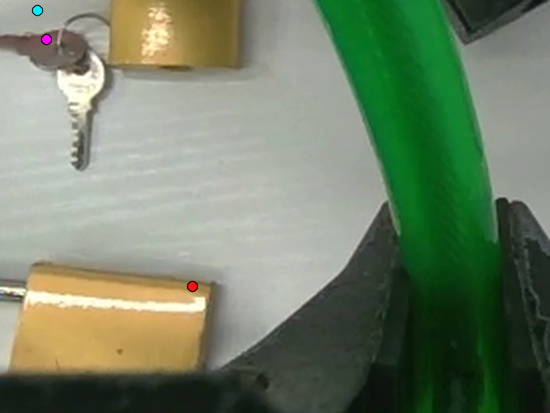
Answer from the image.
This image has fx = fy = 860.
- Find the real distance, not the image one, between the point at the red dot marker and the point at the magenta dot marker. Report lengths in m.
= 0.084
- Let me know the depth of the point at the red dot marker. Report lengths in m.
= 0.260
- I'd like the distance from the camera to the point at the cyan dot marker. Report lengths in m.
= 0.272
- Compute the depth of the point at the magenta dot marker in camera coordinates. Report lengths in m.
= 0.269
